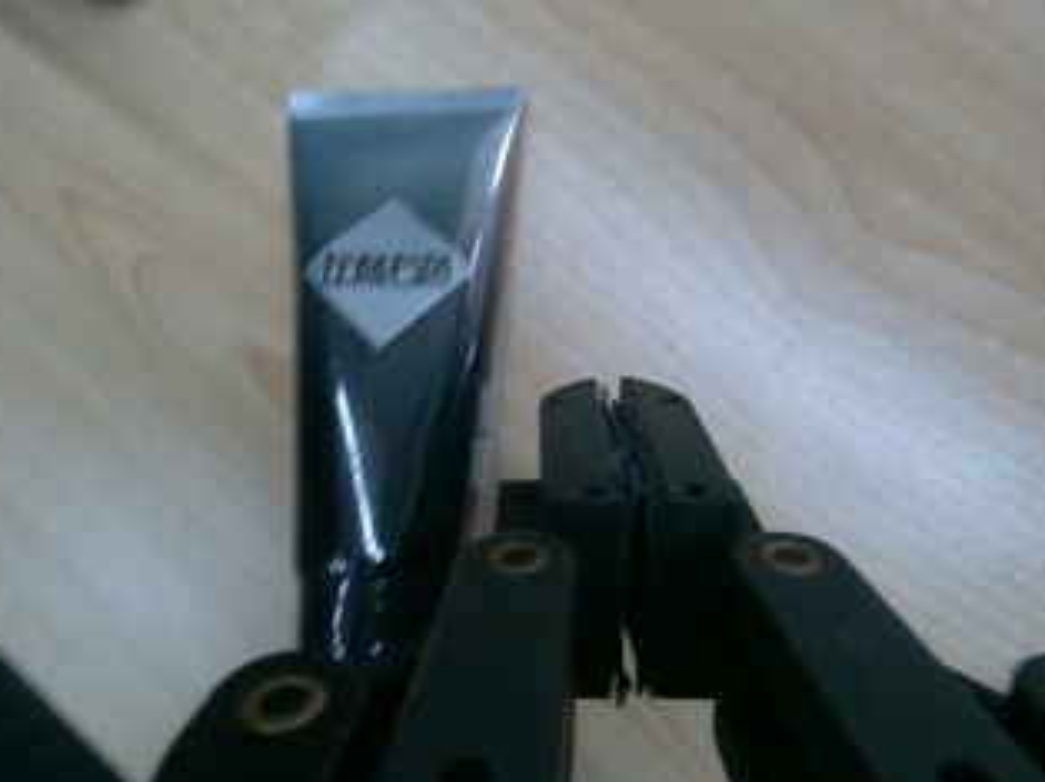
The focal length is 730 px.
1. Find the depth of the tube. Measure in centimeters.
17.9
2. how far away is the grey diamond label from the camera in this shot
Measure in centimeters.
16.7
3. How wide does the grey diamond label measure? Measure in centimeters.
2.9
